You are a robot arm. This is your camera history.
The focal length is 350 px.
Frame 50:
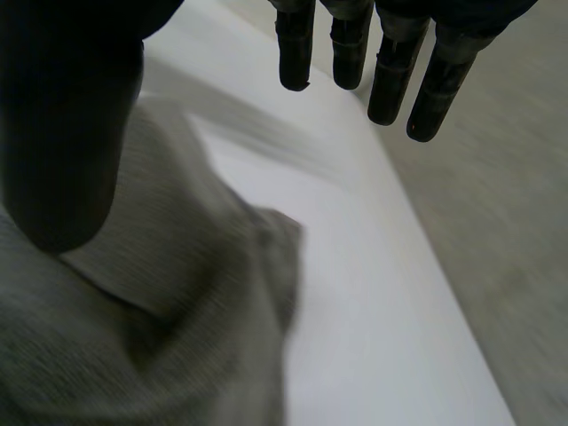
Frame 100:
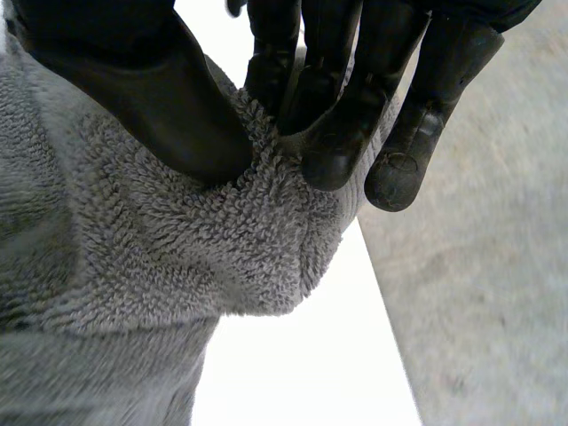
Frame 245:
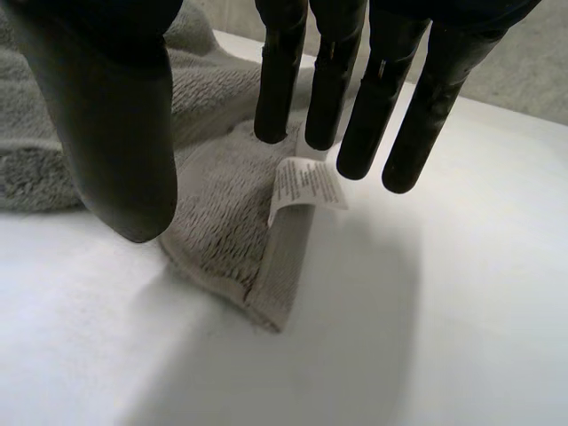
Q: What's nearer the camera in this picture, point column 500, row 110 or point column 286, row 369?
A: point column 286, row 369
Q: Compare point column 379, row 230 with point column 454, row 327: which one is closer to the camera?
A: That would be point column 454, row 327.
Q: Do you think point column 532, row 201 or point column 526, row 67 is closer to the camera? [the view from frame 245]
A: That's point column 532, row 201.
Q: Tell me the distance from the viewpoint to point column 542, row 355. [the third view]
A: Roughly 8.3 inches.
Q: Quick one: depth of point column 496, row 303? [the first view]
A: The camera is 23.7 inches from point column 496, row 303.
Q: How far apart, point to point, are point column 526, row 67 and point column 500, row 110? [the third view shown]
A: ~2.8 inches
